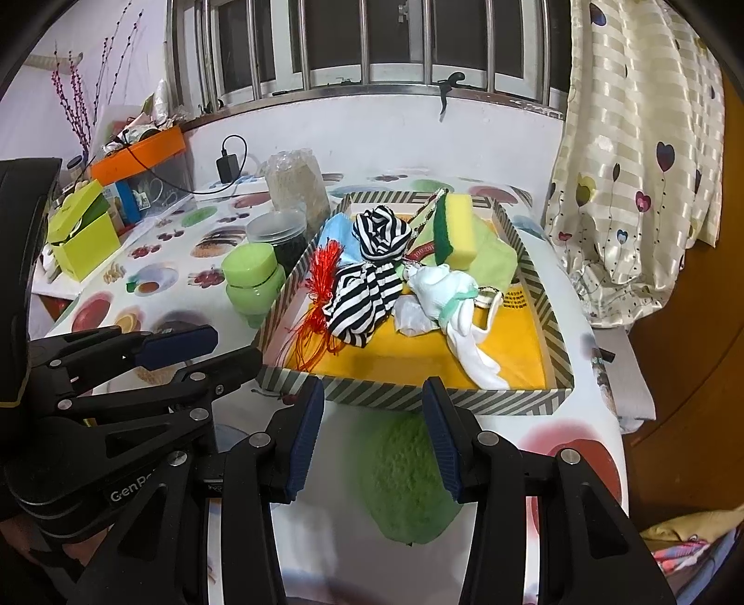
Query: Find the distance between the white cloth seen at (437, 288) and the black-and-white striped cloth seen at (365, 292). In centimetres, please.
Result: Estimated: 6.0 cm.
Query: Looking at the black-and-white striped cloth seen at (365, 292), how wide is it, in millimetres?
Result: It measures about 52 mm.
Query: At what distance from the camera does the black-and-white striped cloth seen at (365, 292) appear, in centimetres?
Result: Roughly 23.0 cm from the viewpoint.
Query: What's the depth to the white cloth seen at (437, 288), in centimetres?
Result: Its depth is about 20.0 cm.
